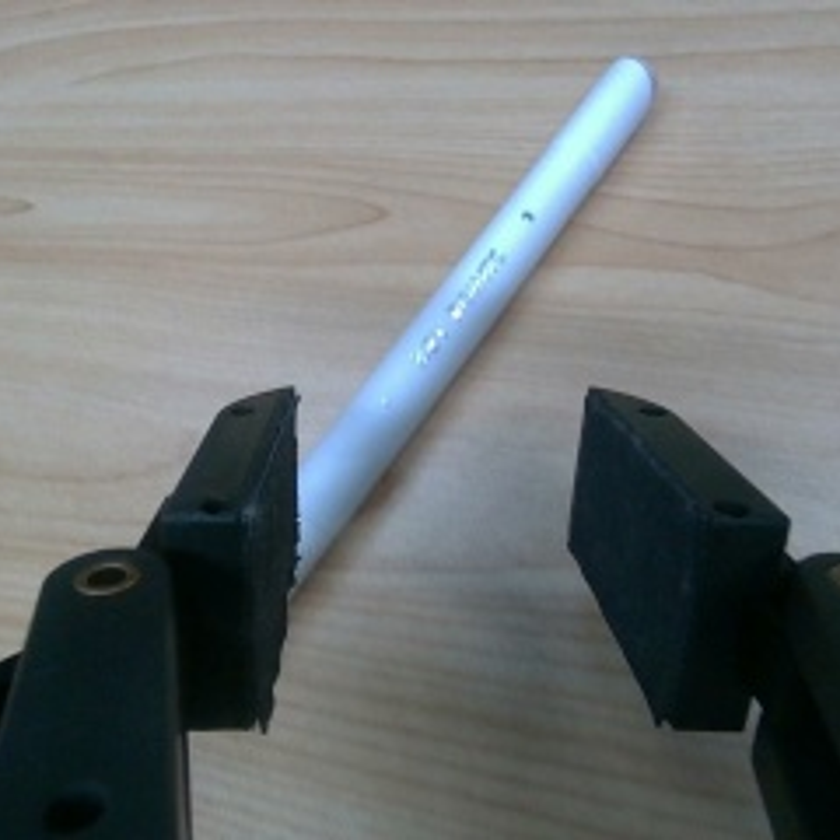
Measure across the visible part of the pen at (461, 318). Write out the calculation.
True span ≈ 1.2 cm
Edges: (431, 295), (484, 335)
Span in the image = sqrt((484 - 431)^2 + (335 - 295)^2) = 66 px
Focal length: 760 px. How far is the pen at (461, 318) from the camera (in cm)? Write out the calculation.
Distance = focal length * true span / span in the image = 760 * 1.2 / 66 = 13.8 cm
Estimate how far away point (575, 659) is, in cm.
12.0
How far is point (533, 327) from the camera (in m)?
0.149
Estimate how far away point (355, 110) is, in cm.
18.8
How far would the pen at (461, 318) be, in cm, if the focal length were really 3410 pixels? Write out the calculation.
Distance = focal length * true span / span in the image = 3410 * 1.2 / 66 = 62.0 cm
